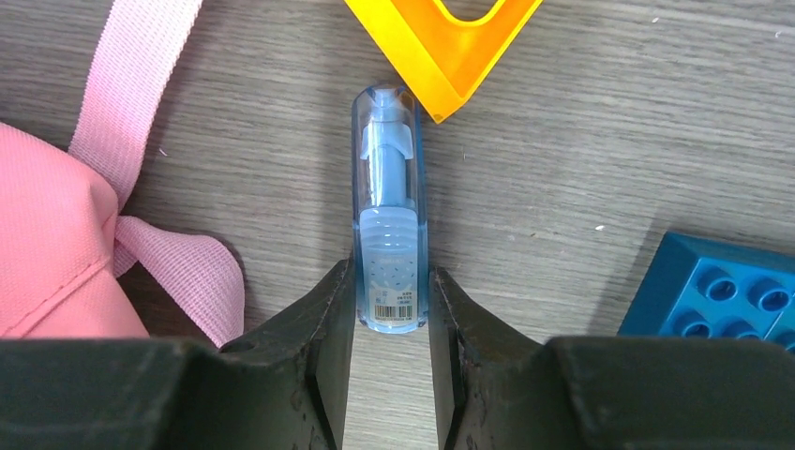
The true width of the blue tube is 0.023 m.
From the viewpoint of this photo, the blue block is 0.122 m away.
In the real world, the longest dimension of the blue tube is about 0.081 m.
